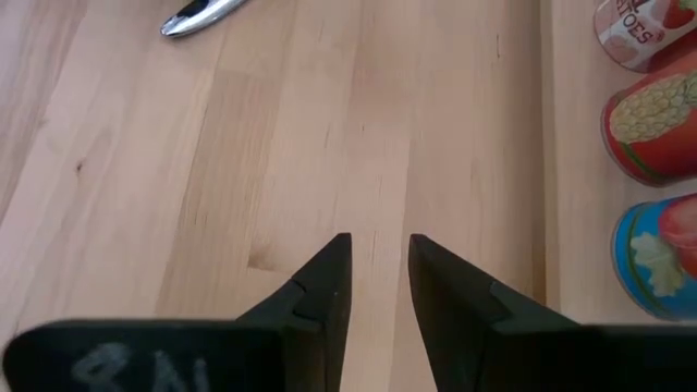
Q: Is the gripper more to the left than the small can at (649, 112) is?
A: Yes
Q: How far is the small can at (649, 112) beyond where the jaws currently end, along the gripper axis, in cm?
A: 9.8cm
